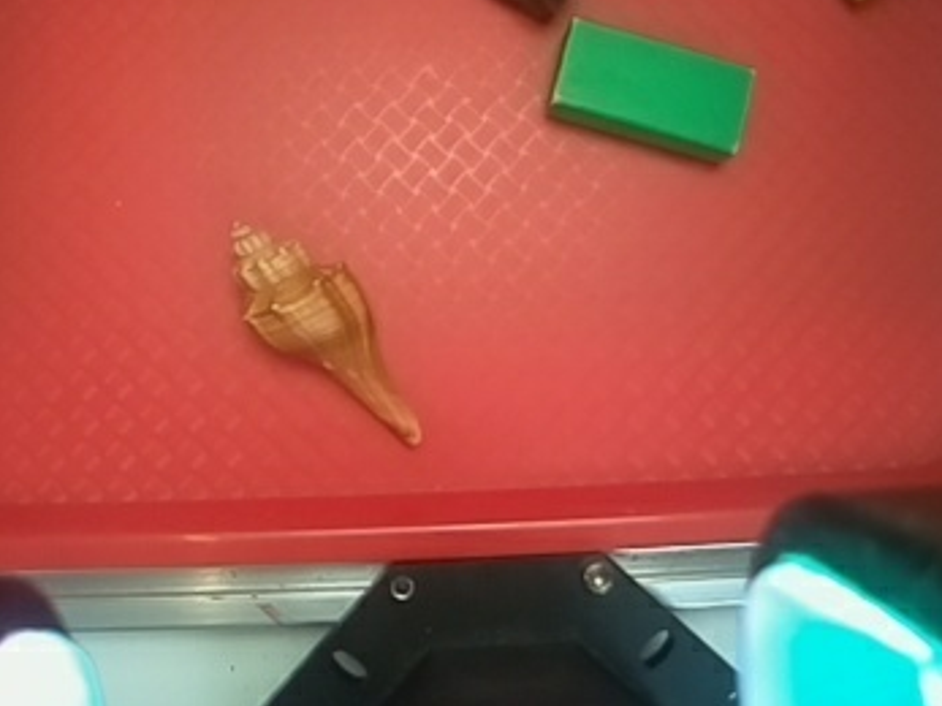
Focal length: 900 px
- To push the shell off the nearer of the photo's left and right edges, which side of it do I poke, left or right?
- right
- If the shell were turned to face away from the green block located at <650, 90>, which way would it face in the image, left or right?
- left
